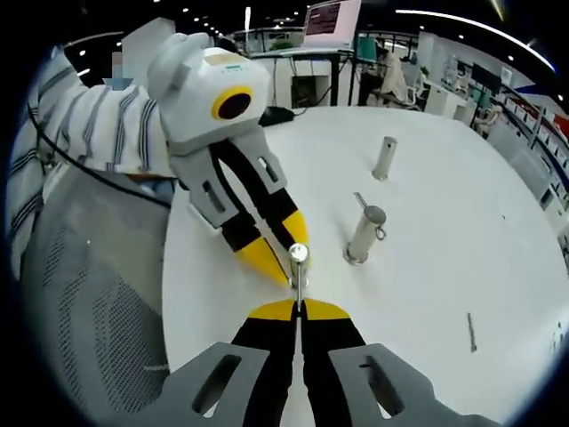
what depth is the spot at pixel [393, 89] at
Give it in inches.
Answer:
61.1 in
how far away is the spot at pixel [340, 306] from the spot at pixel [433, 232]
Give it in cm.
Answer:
15.8 cm
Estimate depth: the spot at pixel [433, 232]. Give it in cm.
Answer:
19.7 cm
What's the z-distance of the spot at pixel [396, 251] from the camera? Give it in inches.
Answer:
7.3 in
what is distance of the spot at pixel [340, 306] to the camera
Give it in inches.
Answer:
6.0 in
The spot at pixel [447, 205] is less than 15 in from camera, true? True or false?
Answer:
true
